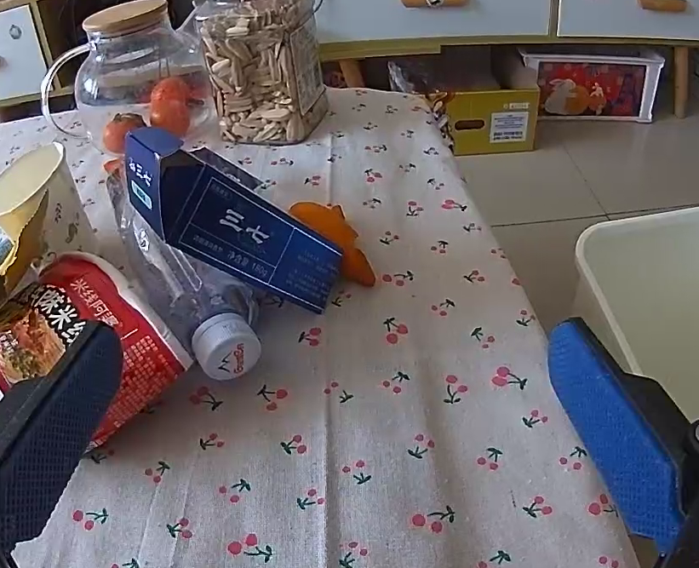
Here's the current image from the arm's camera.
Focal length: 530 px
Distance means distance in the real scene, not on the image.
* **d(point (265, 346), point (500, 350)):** 129 mm
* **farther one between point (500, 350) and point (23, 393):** point (500, 350)
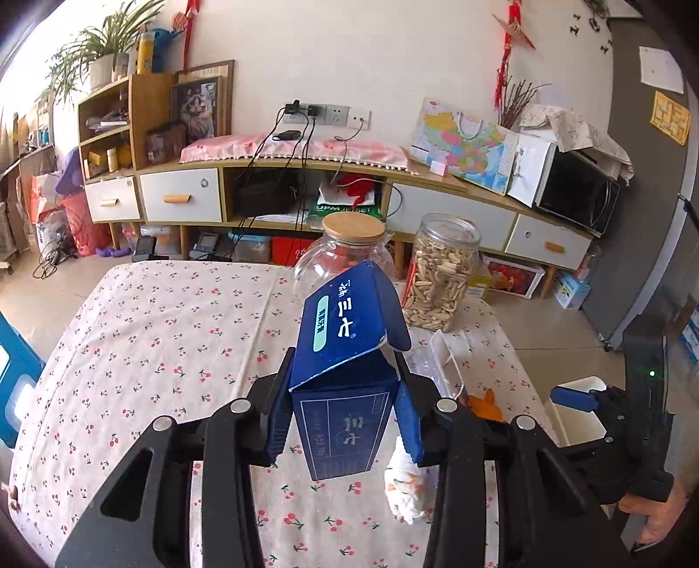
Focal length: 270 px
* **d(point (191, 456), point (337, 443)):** 70 mm
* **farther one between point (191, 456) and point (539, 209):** point (539, 209)
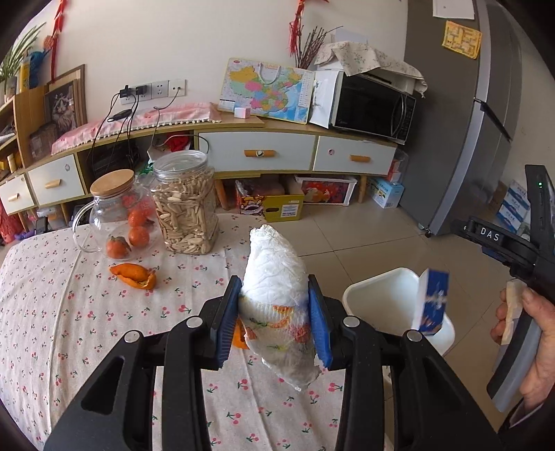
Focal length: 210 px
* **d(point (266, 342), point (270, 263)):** 41 mm
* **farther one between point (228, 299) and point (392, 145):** point (392, 145)
